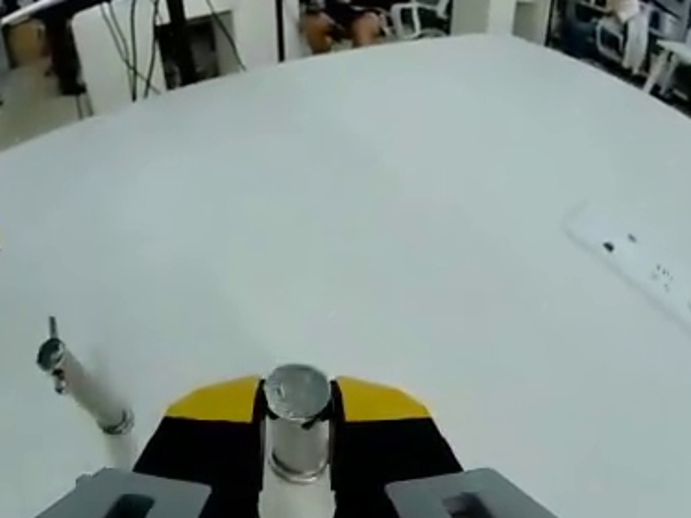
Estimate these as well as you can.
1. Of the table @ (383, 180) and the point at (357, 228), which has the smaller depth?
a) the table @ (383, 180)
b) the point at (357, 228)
b)
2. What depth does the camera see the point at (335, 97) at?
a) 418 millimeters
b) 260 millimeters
a)
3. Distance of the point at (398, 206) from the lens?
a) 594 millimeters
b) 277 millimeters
b)
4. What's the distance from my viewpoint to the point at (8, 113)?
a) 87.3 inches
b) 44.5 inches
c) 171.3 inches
a)
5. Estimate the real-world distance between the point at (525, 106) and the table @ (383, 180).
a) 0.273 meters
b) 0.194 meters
a)
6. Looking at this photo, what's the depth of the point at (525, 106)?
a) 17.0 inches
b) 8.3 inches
a)
